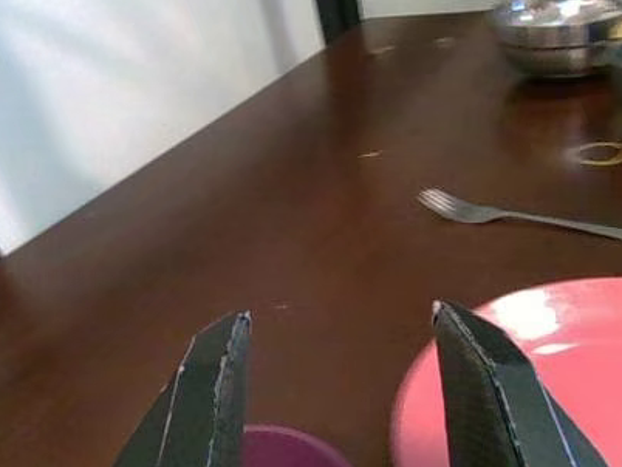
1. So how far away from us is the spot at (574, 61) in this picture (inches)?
Looks like 24.8 inches.
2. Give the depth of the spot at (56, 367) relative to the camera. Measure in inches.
17.0 inches, roughly.
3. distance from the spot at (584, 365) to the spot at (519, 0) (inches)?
Best guess: 20.6 inches.
